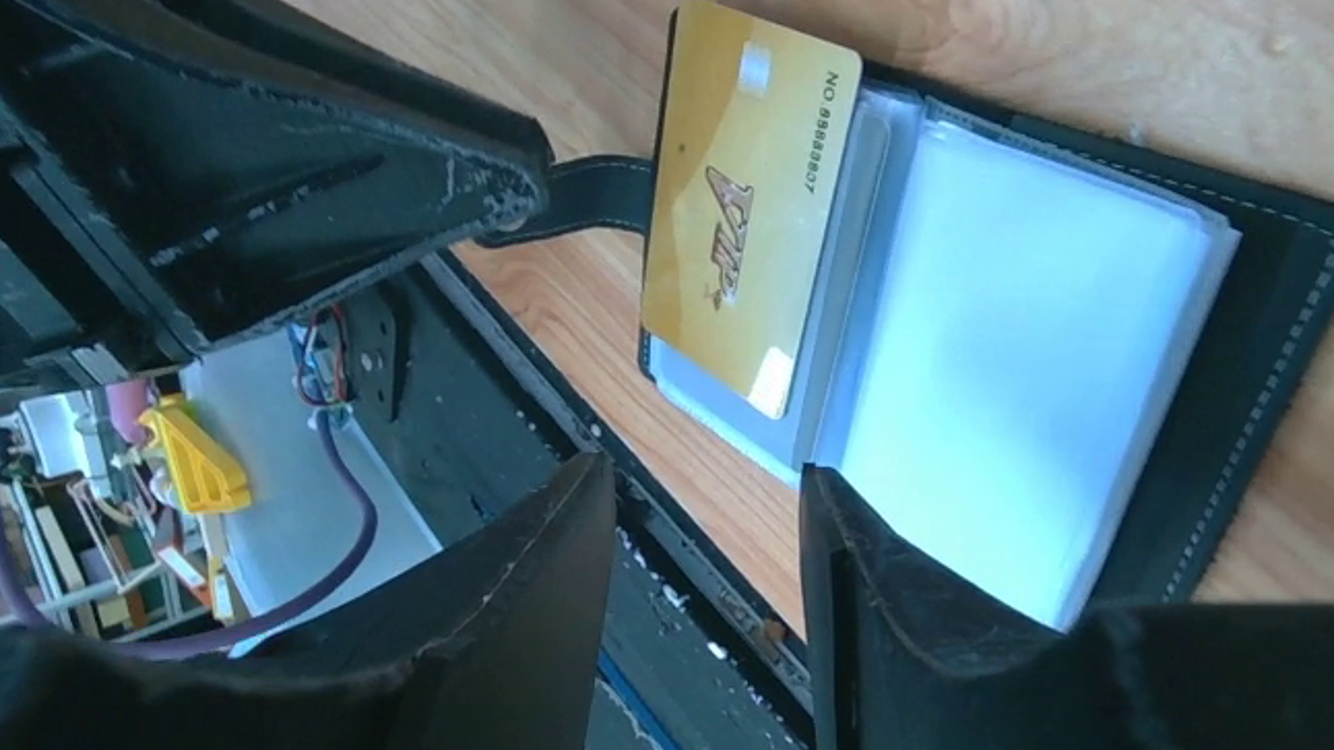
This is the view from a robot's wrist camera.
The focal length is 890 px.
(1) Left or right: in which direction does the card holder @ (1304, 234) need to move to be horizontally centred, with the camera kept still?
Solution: Left.
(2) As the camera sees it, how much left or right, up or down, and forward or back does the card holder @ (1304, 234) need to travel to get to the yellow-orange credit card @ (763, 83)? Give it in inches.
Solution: 3.1 inches to the left, 1.6 inches up, 2.3 inches forward.
